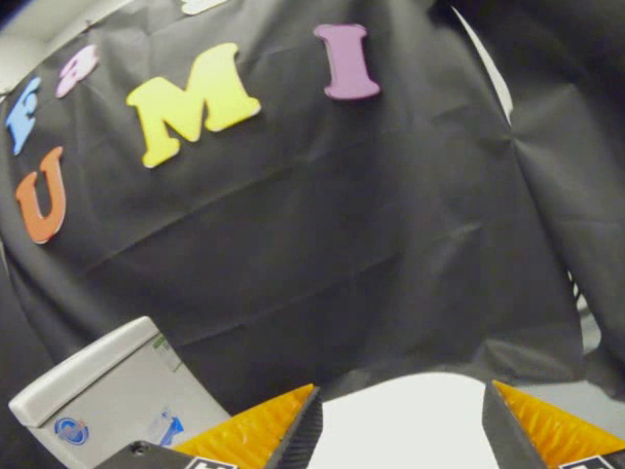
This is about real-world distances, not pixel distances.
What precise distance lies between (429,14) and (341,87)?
392 millimetres

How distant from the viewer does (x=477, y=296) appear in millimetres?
962

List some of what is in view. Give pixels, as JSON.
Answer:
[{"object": "tank", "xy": [100, 389]}]

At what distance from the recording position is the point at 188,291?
3.328ft

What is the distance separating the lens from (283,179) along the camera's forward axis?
956 millimetres

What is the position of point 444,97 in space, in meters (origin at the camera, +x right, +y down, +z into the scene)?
(0.350, -0.468, 0.829)

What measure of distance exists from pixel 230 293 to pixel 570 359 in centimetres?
117.8

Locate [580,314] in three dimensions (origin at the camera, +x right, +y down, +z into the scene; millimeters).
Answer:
(916, 316, 843)

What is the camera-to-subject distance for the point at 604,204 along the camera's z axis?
0.475m

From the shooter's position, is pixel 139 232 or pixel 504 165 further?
pixel 139 232

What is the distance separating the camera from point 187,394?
505 mm

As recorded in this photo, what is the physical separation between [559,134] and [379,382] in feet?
3.488

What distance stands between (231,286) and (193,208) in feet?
0.977

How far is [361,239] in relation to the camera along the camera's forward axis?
0.995 m

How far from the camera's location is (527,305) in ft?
2.951

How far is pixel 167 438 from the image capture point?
37.9 cm
